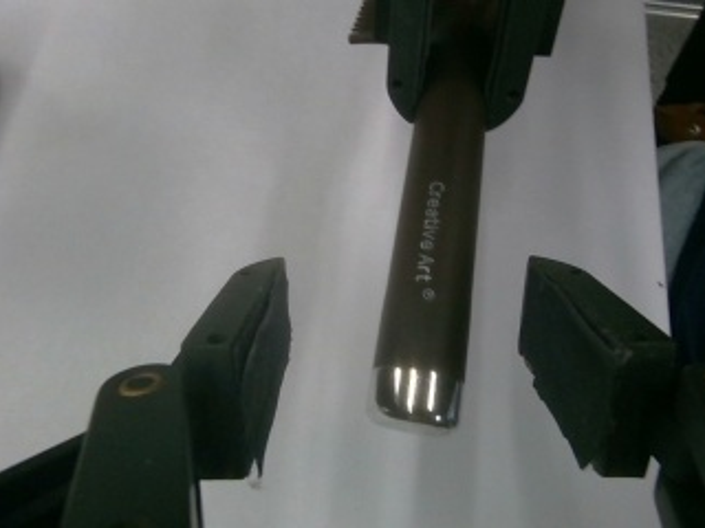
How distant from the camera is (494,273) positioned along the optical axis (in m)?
0.19

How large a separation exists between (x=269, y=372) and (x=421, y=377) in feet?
0.10

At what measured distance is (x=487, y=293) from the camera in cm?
18.3

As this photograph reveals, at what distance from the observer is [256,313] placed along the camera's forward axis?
8.1cm

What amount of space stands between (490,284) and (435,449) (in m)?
0.07

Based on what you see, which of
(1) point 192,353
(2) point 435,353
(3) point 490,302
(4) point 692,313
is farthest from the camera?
(4) point 692,313

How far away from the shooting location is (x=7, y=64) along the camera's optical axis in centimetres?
21.3

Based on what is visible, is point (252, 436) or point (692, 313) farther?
point (692, 313)

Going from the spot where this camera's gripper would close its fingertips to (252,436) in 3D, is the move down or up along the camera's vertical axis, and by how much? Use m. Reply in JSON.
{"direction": "down", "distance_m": 0.019}

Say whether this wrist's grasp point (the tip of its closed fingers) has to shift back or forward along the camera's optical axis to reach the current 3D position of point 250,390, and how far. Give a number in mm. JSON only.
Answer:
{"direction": "back", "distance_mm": 39}

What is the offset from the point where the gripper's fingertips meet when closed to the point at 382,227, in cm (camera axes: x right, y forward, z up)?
(0.1, 7.8, 2.2)

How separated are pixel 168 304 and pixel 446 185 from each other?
119 mm

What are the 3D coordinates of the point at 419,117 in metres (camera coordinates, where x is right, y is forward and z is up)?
(0.017, 0.122, 0.037)

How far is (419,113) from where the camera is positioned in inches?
4.82

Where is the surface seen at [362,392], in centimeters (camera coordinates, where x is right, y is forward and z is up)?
(0.4, 16.9, -4.6)

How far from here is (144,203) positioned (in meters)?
0.19

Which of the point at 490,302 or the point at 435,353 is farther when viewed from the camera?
the point at 490,302

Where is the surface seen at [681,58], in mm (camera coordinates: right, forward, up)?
(294, 419, 184)

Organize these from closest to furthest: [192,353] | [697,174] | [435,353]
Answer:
[192,353] → [435,353] → [697,174]

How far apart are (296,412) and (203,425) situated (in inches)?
3.92

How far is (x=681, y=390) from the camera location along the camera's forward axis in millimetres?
65

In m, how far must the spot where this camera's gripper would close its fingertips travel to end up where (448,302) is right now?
0.02

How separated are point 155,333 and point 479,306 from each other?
12.0 cm

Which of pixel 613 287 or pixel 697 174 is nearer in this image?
pixel 613 287

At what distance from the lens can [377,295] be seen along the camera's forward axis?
0.18 m

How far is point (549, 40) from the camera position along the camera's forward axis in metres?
0.12

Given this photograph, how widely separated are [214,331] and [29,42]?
0.22m
